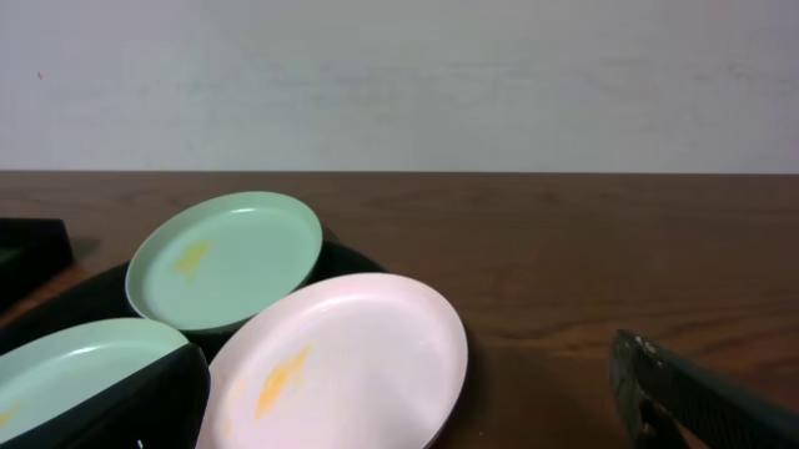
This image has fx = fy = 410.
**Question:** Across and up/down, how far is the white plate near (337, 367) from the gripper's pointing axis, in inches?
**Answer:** Left: 1.7 inches / down: 5.6 inches.

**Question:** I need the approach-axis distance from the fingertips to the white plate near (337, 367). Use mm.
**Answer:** Roughly 147 millimeters.

